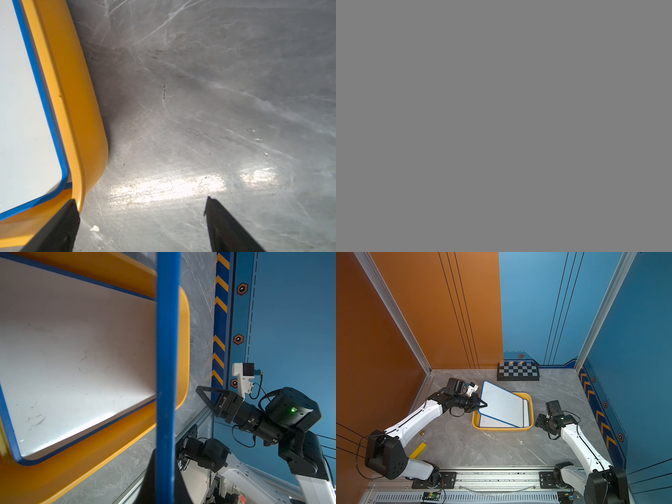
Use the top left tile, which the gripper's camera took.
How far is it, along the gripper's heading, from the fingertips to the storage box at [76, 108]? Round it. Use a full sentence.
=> In the pointing direction, the distance still to close between the jaws and the storage box at [76, 108] is 6 centimetres.
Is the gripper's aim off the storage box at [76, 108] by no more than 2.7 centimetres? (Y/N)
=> N
